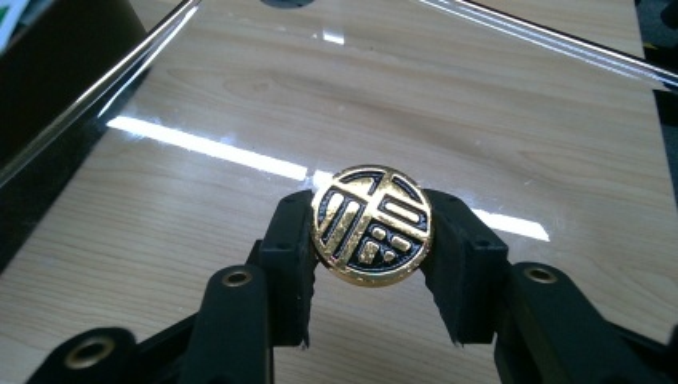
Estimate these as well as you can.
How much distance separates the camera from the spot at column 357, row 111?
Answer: ~206 millimetres
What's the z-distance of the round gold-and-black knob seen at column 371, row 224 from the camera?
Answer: ~87 millimetres
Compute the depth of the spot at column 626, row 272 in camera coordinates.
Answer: ~165 millimetres
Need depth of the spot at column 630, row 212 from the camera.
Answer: ~180 millimetres
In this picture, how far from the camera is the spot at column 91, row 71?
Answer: ~177 millimetres
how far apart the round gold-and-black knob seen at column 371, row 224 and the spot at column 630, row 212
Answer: ~171 millimetres
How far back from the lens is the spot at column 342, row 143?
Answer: ~196 millimetres
